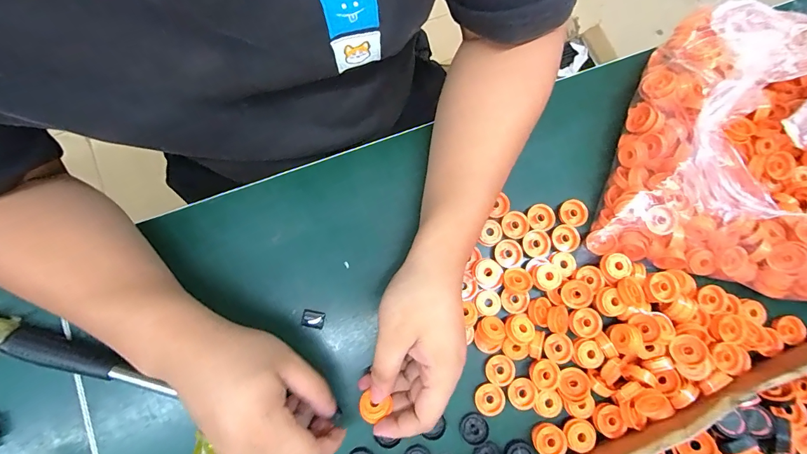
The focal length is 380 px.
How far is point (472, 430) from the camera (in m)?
0.33
